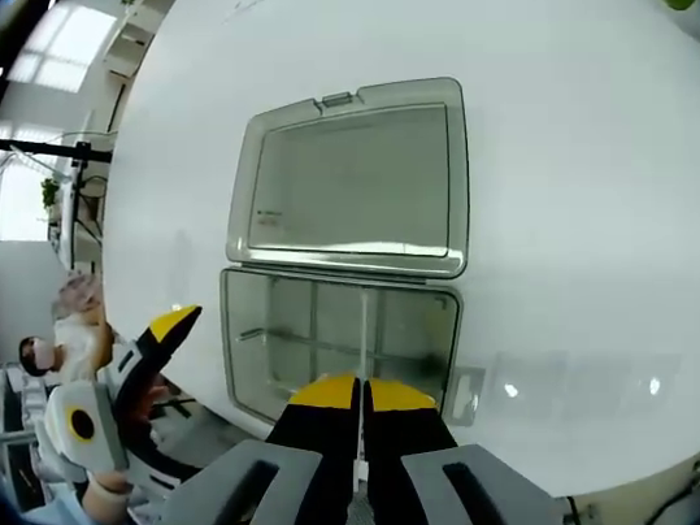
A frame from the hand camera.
Looking at pixel x=578, y=290 and the open box at x=230, y=328, the camera sits closer to pixel x=578, y=290.
Relative to the camera, pixel x=443, y=96 sits at a depth of 0.132 m.
Looking at pixel x=231, y=77 and pixel x=581, y=169, what sits nearer the lens is pixel x=581, y=169.
Between pixel x=379, y=400 and pixel x=538, y=237, the one closer to the camera is pixel x=379, y=400.
In the real scene, the open box at x=230, y=328 and pixel x=443, y=96 are separated by 0.212 m, point to point.
From the viewpoint of this photo, pixel x=416, y=298 is 0.171 m away.
The direct distance between pixel x=581, y=169 and pixel x=231, y=77 works out to 0.357 m.
